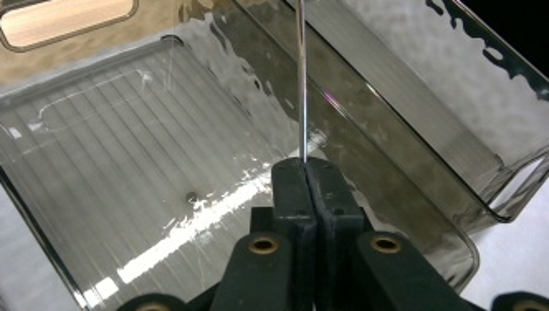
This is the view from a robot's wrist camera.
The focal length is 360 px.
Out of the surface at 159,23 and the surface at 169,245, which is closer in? The surface at 169,245
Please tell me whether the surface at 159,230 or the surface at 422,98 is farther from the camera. The surface at 422,98
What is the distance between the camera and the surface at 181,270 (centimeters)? 20.8 centimetres
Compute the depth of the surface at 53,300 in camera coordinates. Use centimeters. 18.5 centimetres
